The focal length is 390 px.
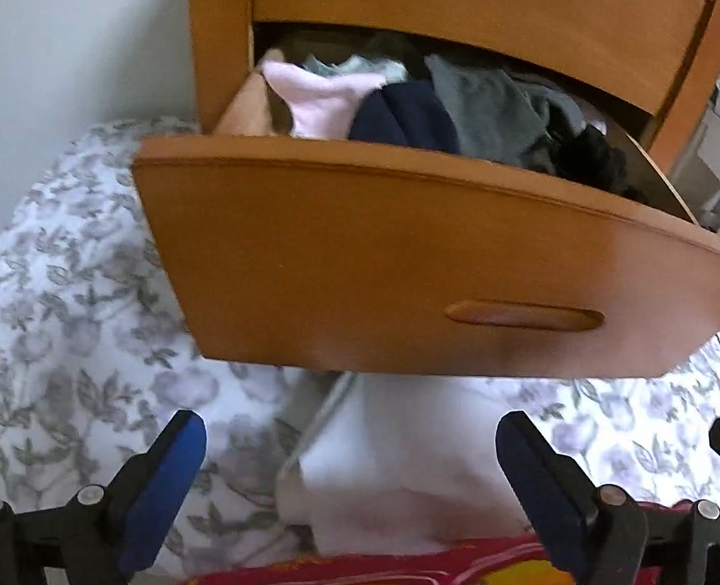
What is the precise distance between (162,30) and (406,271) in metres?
0.700

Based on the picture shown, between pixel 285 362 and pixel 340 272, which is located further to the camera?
pixel 285 362

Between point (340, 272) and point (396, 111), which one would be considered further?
point (396, 111)

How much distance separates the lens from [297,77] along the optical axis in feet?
0.780

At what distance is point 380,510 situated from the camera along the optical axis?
0.837 feet

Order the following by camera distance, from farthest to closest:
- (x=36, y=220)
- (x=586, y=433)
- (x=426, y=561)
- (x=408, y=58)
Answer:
1. (x=36, y=220)
2. (x=586, y=433)
3. (x=408, y=58)
4. (x=426, y=561)

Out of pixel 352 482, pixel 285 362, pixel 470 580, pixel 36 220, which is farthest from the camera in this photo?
pixel 36 220

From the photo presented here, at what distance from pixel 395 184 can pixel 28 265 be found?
54.1 cm

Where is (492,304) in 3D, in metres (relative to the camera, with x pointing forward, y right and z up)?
(0.184, 0.066, -0.006)

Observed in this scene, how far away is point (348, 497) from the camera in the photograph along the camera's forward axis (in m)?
0.254

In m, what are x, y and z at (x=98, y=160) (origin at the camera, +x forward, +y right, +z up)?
(0.540, -0.457, 0.239)

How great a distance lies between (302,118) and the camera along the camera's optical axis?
0.274 metres

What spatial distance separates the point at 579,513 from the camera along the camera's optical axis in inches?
2.40

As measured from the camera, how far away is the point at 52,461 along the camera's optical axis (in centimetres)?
26.0

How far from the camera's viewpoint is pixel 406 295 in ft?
0.582

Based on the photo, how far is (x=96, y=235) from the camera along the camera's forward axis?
436mm

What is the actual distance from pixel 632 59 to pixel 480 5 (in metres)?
0.150

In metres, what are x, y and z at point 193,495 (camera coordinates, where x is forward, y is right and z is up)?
(0.275, -0.142, -0.172)

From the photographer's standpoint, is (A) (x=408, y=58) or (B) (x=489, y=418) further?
(A) (x=408, y=58)

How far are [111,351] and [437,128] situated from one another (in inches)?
14.66

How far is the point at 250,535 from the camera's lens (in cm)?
26.4

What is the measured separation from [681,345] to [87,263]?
62.9 cm

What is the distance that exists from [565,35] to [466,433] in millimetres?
327
